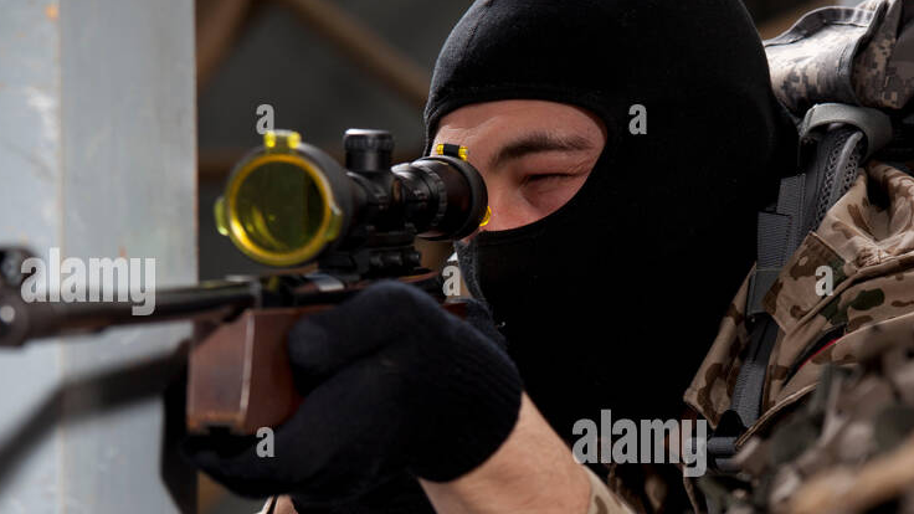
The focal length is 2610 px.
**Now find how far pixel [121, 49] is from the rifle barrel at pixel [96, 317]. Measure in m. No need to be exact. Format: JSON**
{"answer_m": 0.2}

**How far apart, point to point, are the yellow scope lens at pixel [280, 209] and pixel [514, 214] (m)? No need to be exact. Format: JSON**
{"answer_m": 0.3}

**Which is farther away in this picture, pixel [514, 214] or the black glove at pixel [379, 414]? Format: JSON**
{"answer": "pixel [514, 214]"}

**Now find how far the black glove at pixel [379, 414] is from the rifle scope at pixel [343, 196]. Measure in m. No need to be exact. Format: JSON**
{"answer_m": 0.1}

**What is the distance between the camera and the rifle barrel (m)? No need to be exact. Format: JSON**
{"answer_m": 1.1}

